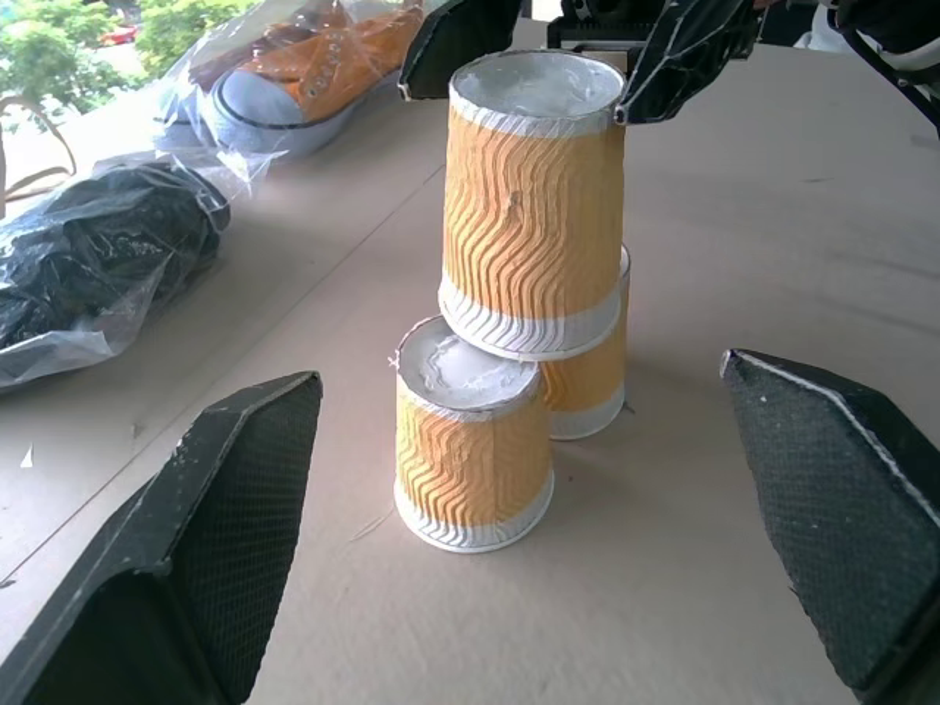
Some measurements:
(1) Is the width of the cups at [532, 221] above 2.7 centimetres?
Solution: yes
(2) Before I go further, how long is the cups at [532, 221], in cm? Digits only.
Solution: 10.6
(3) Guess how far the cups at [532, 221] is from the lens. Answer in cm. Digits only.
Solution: 18.3
